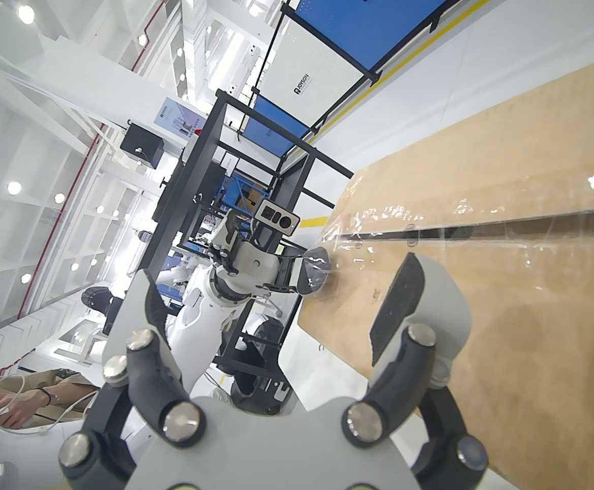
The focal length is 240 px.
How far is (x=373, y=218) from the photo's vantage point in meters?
0.275

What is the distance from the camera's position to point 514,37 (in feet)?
3.919

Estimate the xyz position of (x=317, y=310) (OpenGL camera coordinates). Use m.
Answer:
(0.025, -0.087, -0.312)

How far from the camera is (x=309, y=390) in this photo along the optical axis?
0.517 metres

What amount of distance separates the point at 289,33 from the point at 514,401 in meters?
2.841

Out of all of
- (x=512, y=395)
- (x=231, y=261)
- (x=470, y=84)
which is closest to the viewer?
(x=512, y=395)

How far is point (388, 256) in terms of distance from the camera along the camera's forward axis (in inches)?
9.34

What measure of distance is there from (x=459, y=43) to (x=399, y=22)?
0.626 meters

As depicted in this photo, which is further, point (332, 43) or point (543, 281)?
point (332, 43)

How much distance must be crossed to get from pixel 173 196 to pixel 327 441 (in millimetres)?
777

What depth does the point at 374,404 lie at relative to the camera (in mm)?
63

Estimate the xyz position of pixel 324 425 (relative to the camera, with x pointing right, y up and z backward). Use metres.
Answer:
(0.007, -0.046, -0.062)

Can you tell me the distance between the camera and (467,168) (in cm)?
19.6

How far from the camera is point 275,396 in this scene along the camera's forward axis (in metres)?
1.513

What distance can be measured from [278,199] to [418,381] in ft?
3.215

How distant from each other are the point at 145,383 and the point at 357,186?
1.047 ft

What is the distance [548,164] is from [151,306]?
0.229 meters

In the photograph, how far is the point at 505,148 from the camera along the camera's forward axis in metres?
0.174

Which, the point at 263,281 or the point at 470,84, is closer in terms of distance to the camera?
the point at 263,281

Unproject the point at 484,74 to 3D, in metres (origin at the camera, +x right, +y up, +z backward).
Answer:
(1.031, 0.930, -1.290)

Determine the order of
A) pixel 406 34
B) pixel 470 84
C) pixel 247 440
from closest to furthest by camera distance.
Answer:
1. pixel 247 440
2. pixel 470 84
3. pixel 406 34

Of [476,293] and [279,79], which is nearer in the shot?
[476,293]

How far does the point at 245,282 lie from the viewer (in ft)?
0.991
